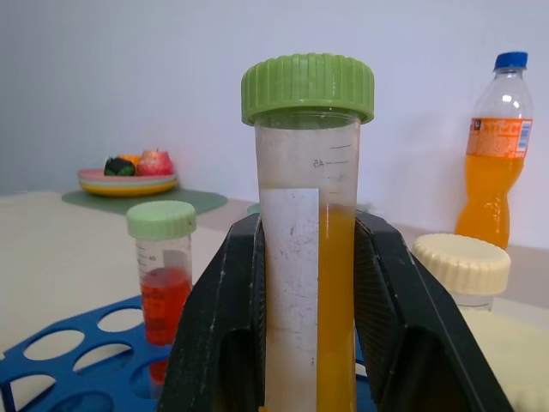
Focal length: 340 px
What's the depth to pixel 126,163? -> 69.3 cm.
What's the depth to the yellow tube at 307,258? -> 7.8 cm.
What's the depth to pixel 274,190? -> 8.0 cm.
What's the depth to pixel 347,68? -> 7.2 cm.
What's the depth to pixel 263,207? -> 8.4 cm.
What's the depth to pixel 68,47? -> 84.1 cm.
